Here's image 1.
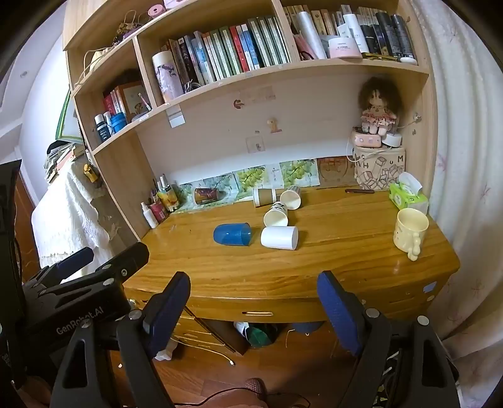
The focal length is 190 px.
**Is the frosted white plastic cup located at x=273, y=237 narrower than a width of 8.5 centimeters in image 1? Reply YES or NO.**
YES

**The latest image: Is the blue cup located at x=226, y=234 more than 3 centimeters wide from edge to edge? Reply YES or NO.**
YES

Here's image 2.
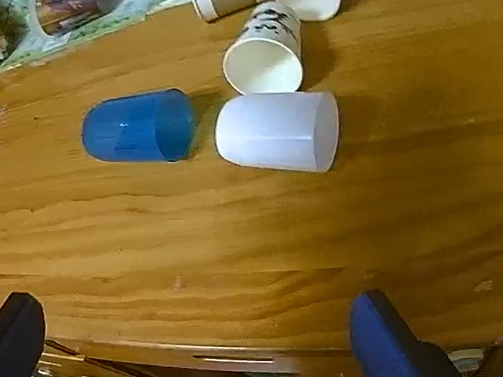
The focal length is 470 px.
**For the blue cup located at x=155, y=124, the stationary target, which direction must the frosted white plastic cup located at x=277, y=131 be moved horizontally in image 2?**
Left

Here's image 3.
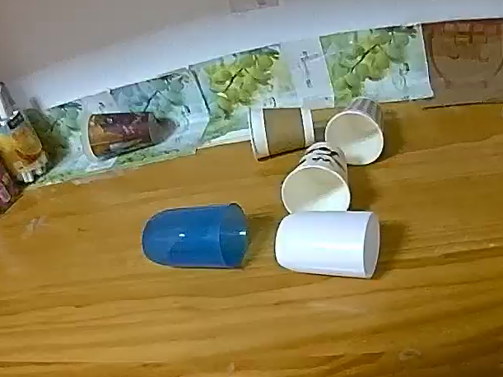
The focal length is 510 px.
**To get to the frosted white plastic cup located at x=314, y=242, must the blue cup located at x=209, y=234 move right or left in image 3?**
Right

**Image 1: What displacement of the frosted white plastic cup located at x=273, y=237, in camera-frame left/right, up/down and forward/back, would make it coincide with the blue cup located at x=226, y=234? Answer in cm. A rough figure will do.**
Left by 13 centimeters; up by 0 centimeters; forward by 6 centimeters

